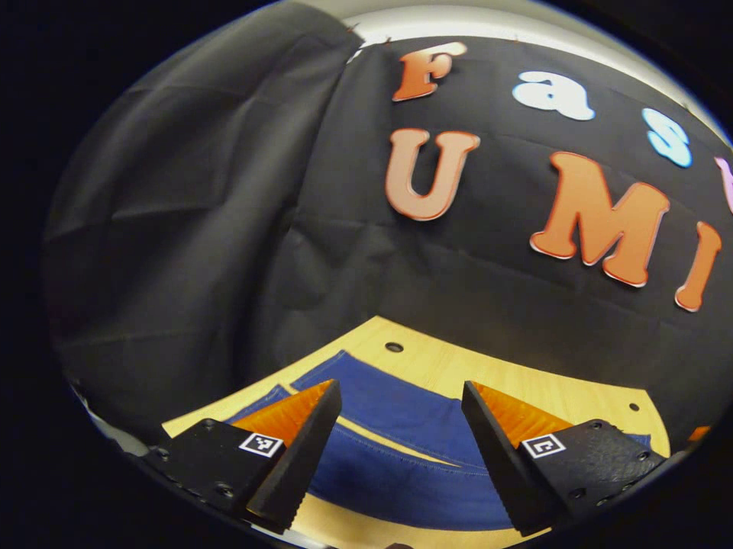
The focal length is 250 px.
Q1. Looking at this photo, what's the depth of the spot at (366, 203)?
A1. About 0.824m from the camera.

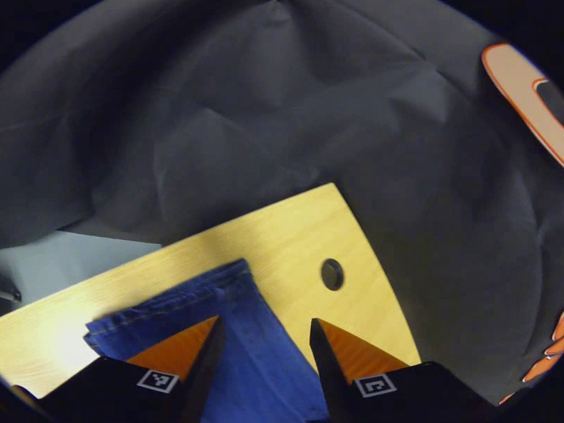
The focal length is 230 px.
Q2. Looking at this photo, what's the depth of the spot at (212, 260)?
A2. About 0.251m from the camera.

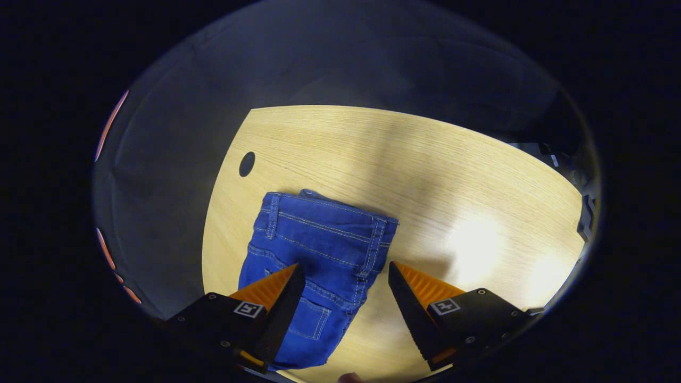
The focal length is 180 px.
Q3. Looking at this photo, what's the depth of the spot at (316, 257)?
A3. About 0.167m from the camera.

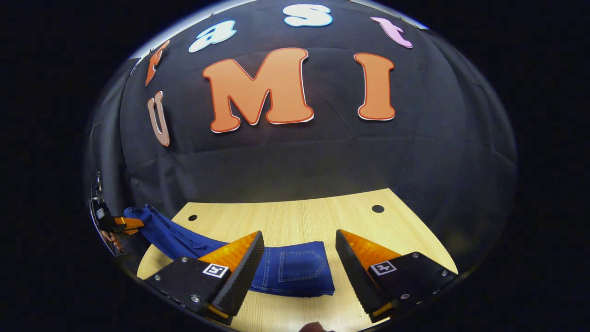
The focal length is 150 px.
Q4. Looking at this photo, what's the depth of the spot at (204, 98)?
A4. About 0.378m from the camera.

